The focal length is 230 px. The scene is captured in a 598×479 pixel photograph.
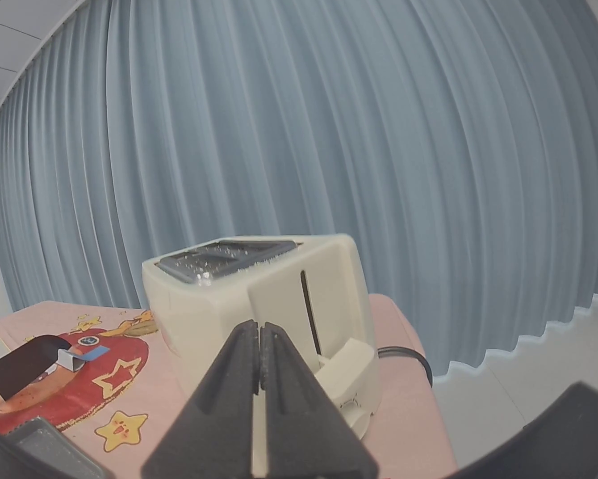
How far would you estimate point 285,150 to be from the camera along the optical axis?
0.827 m

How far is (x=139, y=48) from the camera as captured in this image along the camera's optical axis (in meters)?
0.777

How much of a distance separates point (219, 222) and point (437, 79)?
0.983 m

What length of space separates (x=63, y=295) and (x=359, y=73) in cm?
225.5

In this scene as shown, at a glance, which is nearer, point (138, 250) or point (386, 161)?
point (386, 161)

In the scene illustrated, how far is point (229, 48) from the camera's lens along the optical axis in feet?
2.476

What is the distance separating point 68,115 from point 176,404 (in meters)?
1.800

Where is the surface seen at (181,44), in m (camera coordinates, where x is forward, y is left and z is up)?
(0.751, 0.519, 0.896)

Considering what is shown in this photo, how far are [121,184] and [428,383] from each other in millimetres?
1292

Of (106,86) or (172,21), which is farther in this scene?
(106,86)

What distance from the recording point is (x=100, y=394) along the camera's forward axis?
0.204 meters

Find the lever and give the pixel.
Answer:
[355,366]

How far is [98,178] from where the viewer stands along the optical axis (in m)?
0.939

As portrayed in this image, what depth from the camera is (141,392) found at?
0.718 ft

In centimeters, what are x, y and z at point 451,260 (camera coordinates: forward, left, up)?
(83.7, -58.9, -9.6)

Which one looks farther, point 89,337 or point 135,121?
point 135,121

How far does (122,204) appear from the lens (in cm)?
93.1

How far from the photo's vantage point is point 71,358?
24.1cm
